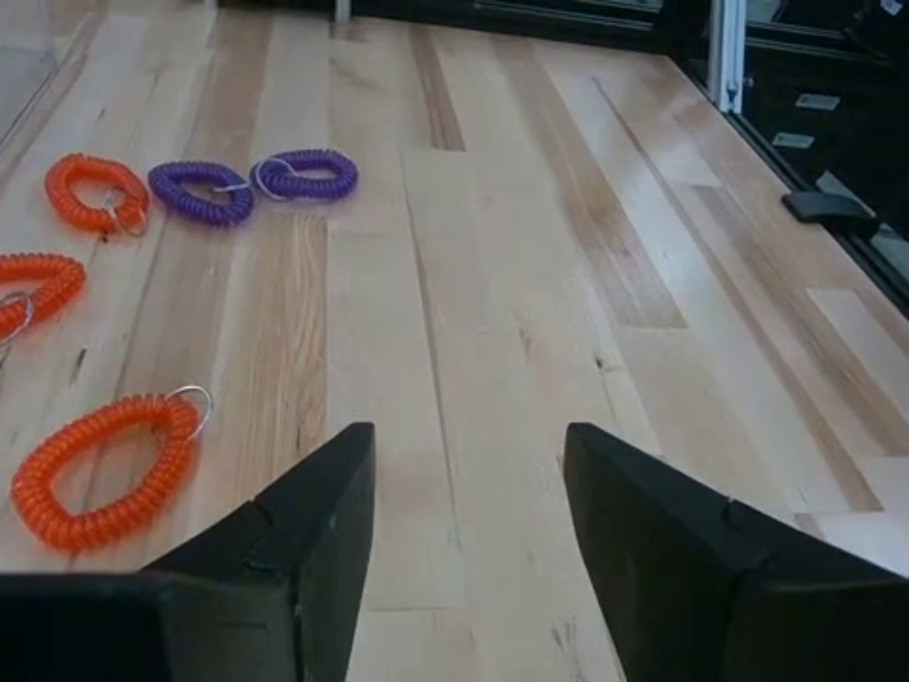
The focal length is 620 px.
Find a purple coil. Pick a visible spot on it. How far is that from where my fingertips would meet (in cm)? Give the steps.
Where the fingertips would meet: pixel (476, 453), depth ≈ 11.0 cm
Purple coil: pixel (173, 173), depth ≈ 32.2 cm
Forward = object depth − fingertip depth = 32.2 − 11.0 = 21.2 cm
Right of the fingertips ≈ -14.0 cm
Down from the fingertips ≈ -11.0 cm
Total distance = √(forward² + right² + down²) = √(21.2² + (-14.0)² + (-11.0)²) = 27.7 cm
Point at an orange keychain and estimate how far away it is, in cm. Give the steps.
Pixel: (105, 218)
Edge pixels: (44, 183), (147, 206)
Size in the image = √((147 − 44)² + (206 − 183)²) = 106 px
Actual size ≈ 5.2 cm
Distance = focal length × actual size / size in the image = 620 × 5.2 / 106 = 30.4 cm
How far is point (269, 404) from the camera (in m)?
0.241
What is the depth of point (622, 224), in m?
0.371
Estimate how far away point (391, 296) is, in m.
0.294
